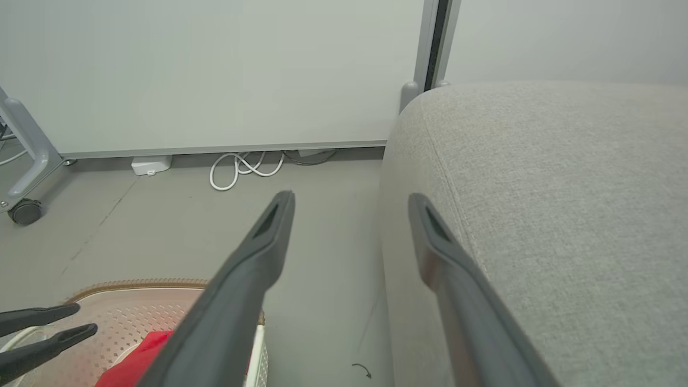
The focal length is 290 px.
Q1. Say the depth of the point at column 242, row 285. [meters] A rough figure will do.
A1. Around 0.07 meters.

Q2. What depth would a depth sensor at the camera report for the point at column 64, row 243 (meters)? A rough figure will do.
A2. It's roughly 0.64 meters from the lens.

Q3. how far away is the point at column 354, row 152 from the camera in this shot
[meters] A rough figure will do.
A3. The depth is 0.87 meters.

